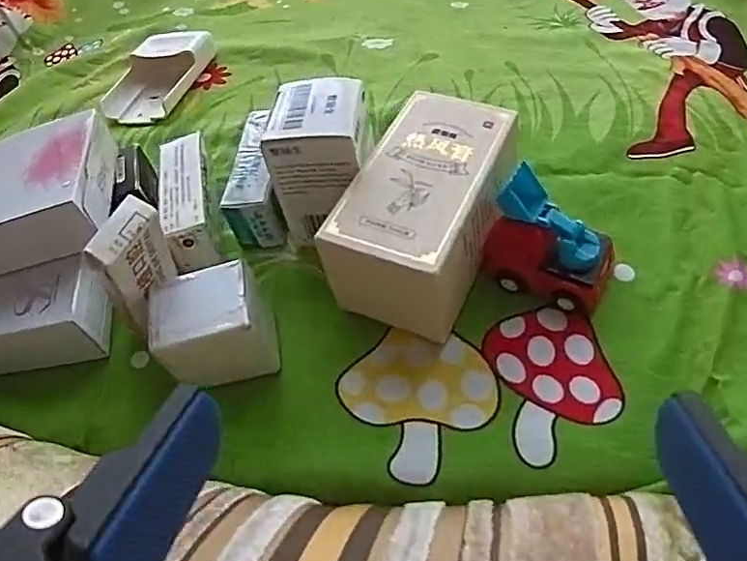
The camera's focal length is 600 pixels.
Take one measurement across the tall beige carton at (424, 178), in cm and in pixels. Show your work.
True size ≈ 10.4 cm
Edge pixels: (373, 319), (453, 98)
Size in pixels = sqrt((453 - 373)^2 + (319 - 98)^2) = 235 px
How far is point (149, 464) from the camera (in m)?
0.081
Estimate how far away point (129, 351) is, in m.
0.252
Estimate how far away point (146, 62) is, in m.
0.385
